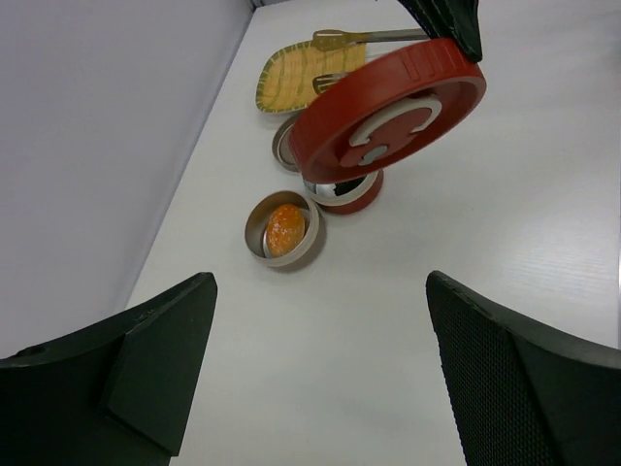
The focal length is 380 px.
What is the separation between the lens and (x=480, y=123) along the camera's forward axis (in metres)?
0.537

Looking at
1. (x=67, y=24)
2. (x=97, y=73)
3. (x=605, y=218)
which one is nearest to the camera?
(x=605, y=218)

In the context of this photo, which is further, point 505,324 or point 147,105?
point 147,105

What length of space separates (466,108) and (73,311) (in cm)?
63.5

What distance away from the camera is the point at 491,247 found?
0.463 meters

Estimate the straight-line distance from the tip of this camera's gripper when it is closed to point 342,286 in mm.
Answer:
376

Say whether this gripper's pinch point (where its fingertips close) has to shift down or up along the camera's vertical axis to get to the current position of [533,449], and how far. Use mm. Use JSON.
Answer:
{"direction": "down", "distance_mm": 24}

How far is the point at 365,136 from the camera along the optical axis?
203mm

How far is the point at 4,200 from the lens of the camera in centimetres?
50.1

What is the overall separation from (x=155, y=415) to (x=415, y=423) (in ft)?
1.280

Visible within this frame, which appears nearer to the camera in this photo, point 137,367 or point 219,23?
point 137,367

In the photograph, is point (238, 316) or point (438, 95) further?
point (238, 316)

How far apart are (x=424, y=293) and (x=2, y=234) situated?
562 mm

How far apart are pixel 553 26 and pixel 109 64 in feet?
2.268

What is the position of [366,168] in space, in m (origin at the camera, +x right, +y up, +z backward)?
(0.036, 0.046, -0.267)

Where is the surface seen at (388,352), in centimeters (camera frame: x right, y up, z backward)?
(8.9, -14.5, -46.0)

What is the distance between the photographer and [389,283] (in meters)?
0.494

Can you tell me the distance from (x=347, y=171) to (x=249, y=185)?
1.426ft

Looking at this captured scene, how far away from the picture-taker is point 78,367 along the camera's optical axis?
6.8 cm

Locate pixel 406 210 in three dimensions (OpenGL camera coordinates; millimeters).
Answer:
(126, 33, -528)

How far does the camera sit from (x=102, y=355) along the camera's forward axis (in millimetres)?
75

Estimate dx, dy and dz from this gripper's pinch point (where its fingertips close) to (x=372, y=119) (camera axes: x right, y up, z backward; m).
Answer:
(0.028, 0.076, -0.041)

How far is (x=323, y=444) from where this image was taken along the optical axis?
44.6 centimetres

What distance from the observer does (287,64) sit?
0.729 metres

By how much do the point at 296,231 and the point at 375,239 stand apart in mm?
113

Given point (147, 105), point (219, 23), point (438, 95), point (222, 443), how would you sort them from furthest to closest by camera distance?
point (219, 23)
point (147, 105)
point (222, 443)
point (438, 95)

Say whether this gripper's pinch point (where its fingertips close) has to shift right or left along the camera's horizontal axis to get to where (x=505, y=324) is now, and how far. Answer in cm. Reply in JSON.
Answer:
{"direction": "right", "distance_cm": 4.5}
